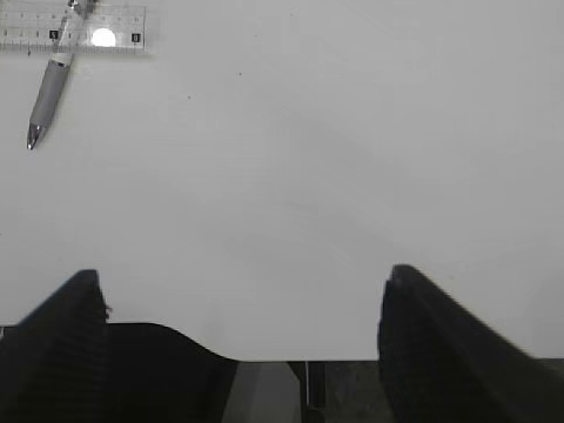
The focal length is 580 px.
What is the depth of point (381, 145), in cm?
33.4
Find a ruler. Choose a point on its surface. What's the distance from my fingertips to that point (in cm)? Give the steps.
Where the fingertips would meet: pixel (239, 284), depth ≈ 12.1 cm
Ruler: pixel (27, 27), depth ≈ 34.8 cm
Forward = object depth − fingertip depth = 34.8 − 12.1 = 22.7 cm
Right of the fingertips ≈ -13.0 cm
Down from the fingertips ≈ -10.7 cm
Straight-line distance = √(forward² + right² + down²) = √(22.7² + (-13.0)² + (-10.7)²) = 28.3 cm
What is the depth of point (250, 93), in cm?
34.2
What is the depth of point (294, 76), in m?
0.34
